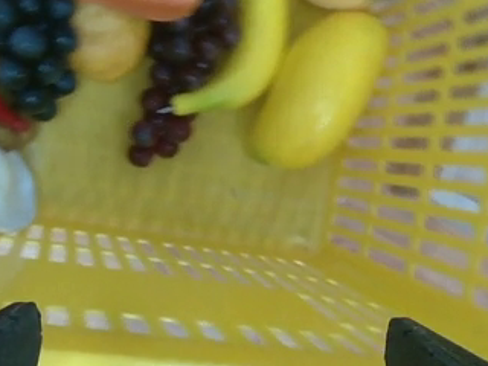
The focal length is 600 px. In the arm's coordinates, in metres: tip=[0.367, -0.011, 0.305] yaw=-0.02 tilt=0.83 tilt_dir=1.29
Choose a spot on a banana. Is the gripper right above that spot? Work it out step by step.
Banana: pixel (249, 70)
Going straight down, the gripper lands at: (120, 258)
Offset right in the picture ≈ 0.089 m
Offset up in the picture ≈ 0.121 m
Picture right, in the arm's axes = (cos(yaw), sin(yaw)) = (cos(-0.02), sin(-0.02)) = (1.000, -0.020)
Picture up, in the arm's axes = (-sin(yaw), cos(yaw)) = (0.020, 1.000)
Move = offset right × picture right + offset up × picture up = 0.089 × (1.000, -0.020) + 0.121 × (0.020, 1.000) = (0.091, 0.119) m
New position = tip + move = (0.367, -0.011) + (0.091, 0.119) = (0.458, 0.108) m
Length of the move = √(0.091² + 0.119²) = 0.150 m
Lined up (within 0.02 m)? 0.150 ≥ 0.02, so no
